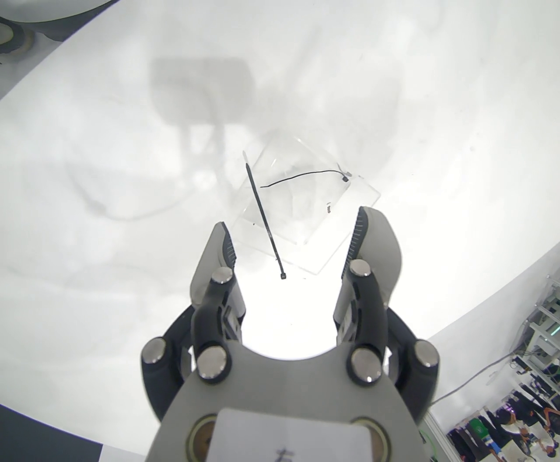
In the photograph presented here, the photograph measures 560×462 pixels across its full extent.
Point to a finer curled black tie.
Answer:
(345, 179)

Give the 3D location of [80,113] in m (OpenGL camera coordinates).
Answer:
(-0.143, 0.073, -0.128)

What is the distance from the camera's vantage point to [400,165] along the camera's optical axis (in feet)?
0.715

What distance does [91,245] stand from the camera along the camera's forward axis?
16.6 cm

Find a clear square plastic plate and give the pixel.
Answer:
(305, 205)

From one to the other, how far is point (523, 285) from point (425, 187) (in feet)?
9.958

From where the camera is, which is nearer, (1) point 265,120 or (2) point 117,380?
(1) point 265,120

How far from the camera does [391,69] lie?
0.566 feet

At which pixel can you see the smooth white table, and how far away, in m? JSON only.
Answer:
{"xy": [436, 110], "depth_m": 0.201}

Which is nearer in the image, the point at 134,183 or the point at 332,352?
the point at 332,352

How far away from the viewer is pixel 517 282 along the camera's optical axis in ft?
6.529

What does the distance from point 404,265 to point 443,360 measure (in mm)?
2962

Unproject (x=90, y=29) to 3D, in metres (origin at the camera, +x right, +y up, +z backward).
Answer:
(-0.125, 0.119, -0.110)

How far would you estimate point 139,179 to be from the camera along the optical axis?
6.15 inches

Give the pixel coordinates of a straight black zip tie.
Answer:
(262, 215)

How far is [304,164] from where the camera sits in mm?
189

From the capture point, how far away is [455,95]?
19.9 centimetres

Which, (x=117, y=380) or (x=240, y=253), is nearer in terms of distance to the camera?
(x=240, y=253)

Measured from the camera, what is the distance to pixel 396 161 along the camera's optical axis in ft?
0.703

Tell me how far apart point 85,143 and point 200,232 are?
0.107 m

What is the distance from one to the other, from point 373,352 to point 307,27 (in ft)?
0.642
